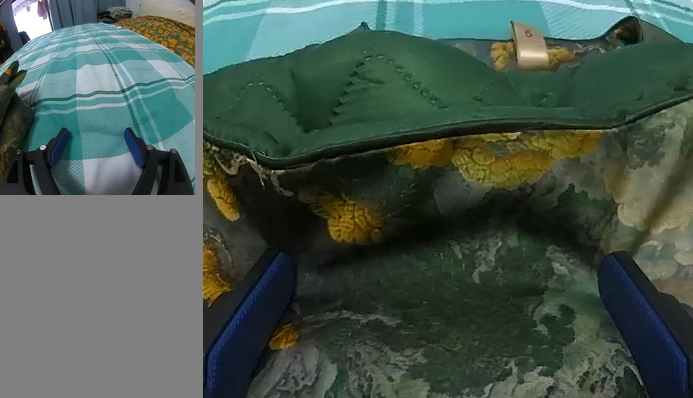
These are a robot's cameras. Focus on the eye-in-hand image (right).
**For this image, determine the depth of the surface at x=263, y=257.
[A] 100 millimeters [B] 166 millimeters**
[A] 100 millimeters

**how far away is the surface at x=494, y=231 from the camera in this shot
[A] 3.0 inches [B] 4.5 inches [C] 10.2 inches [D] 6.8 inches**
[B] 4.5 inches

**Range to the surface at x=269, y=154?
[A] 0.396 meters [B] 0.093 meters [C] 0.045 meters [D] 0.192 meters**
[B] 0.093 meters

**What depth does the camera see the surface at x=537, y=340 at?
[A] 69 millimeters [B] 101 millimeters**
[B] 101 millimeters

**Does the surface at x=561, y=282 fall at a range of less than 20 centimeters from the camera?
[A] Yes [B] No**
[A] Yes

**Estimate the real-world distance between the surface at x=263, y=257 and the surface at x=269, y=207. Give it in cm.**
1.6 centimeters.

